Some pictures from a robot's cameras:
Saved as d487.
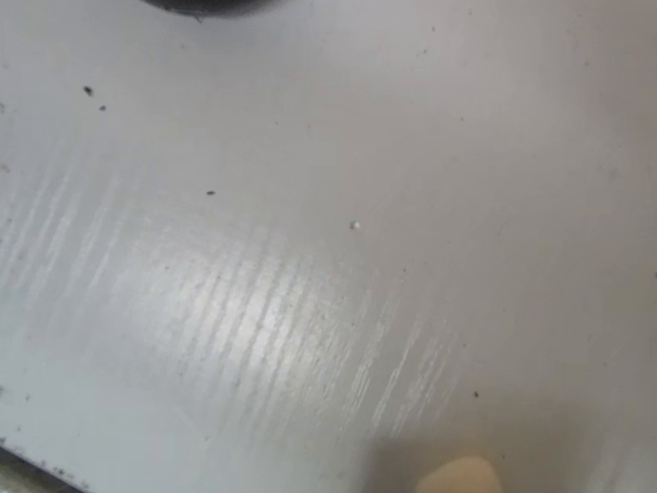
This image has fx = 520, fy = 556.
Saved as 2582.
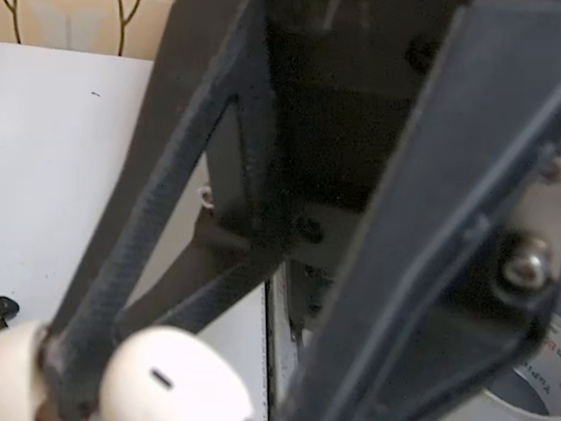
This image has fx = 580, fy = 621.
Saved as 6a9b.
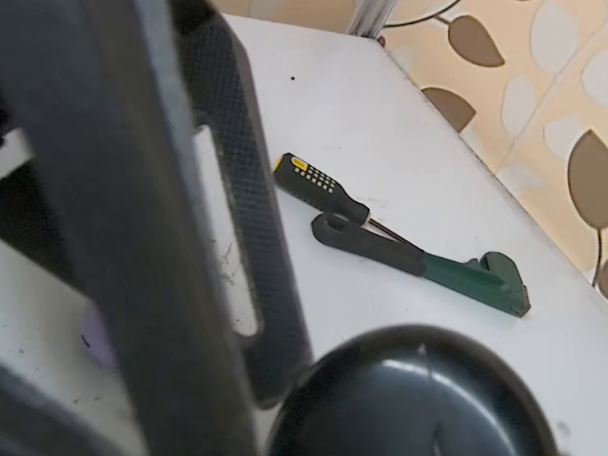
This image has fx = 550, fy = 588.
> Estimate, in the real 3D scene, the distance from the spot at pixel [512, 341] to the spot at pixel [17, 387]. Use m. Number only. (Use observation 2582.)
0.086
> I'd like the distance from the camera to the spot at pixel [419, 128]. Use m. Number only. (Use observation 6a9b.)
0.710
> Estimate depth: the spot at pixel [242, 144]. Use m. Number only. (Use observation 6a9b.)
0.123
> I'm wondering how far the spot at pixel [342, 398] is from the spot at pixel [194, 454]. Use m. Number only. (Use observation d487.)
0.035
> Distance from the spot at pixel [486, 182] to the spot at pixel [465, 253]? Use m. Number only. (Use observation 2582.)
0.010
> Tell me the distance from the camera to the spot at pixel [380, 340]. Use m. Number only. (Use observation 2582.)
0.075
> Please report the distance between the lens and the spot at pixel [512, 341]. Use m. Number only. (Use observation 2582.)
0.115
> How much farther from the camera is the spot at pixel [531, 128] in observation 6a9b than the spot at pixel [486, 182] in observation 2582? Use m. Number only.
0.614
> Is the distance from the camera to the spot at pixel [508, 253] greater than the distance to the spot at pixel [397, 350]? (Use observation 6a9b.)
Yes
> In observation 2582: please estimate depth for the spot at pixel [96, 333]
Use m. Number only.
0.086
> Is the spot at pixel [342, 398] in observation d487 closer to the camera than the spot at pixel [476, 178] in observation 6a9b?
Yes
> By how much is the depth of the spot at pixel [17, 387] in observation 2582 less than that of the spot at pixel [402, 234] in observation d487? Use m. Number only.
0.042
